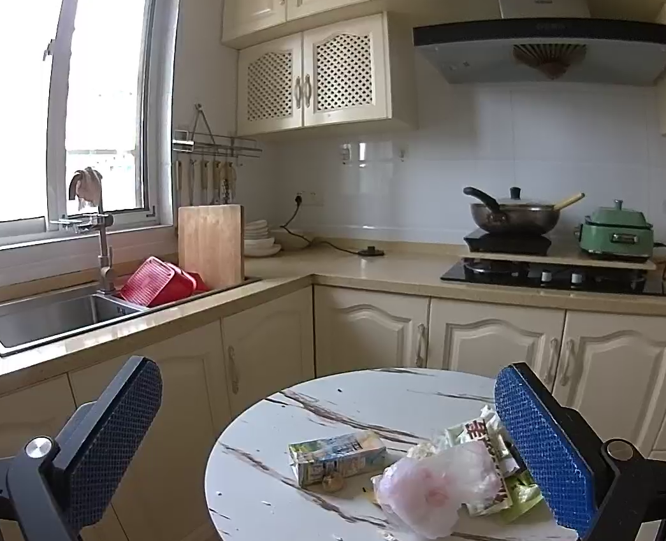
Give an estimate of the distance between the point at (639, 140) and the point at (146, 194). Report lengths in mm. Use a full sentence. -> The point at (639, 140) and the point at (146, 194) are 2010 millimeters apart.
How far does the camera sit from the point at (231, 391)? Report lengths in mm. Use a full sentence. -> Judging by eye, the point at (231, 391) is 1045 millimeters from the camera.
Measure the straight-line distance from the point at (390, 488) to the point at (259, 221). Report lengths in mm. Use a full sentence. -> The point at (390, 488) and the point at (259, 221) are 1516 millimeters apart.
Where along the depth axis is the point at (390, 488), counting from the camera? Report lengths in mm. Use a full sentence. -> The point at (390, 488) is at a depth of 371 millimeters.
